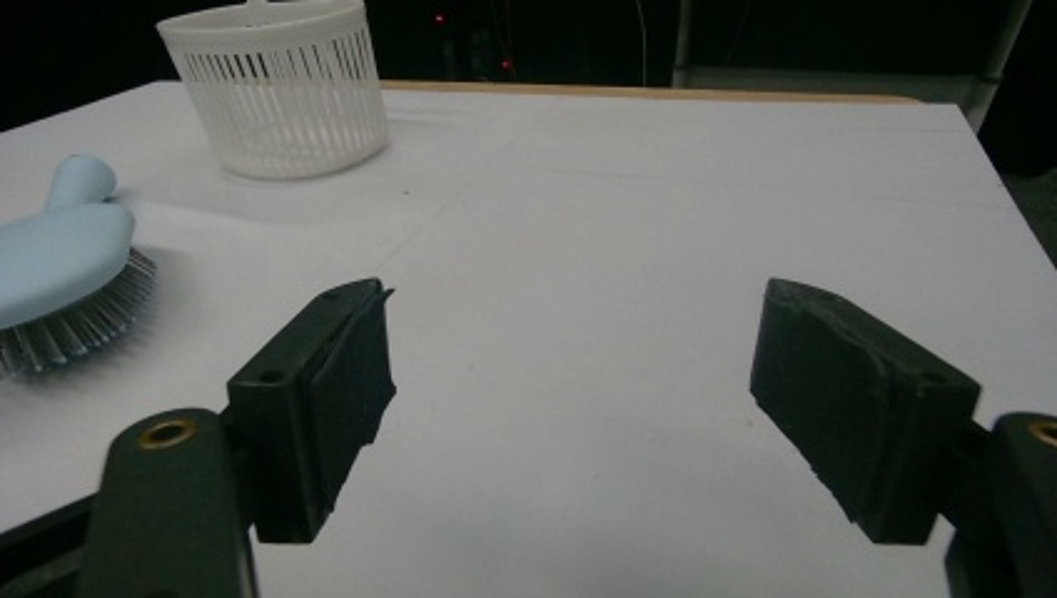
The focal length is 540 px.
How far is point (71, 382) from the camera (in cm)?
21.2
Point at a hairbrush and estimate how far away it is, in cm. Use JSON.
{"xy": [61, 267], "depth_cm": 19.5}
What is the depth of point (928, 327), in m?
0.198
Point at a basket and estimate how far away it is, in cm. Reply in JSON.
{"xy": [277, 88], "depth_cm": 31.9}
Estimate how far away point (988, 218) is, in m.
0.255
